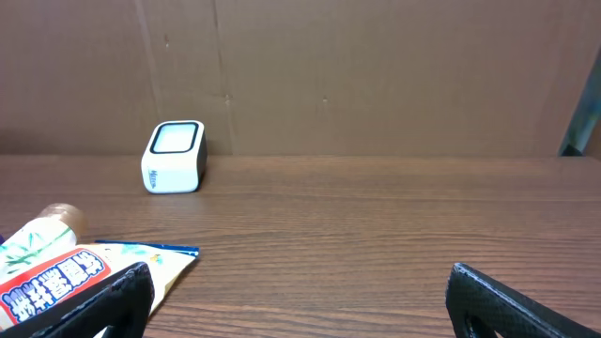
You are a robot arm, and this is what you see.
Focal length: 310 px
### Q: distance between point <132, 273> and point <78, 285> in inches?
Point <78, 285> lies at a distance from point <132, 273> of about 9.8 in.

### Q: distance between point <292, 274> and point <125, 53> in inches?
Point <125, 53> lies at a distance from point <292, 274> of about 20.6 in.

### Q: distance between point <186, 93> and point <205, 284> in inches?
Point <205, 284> lies at a distance from point <186, 93> of about 16.1 in.

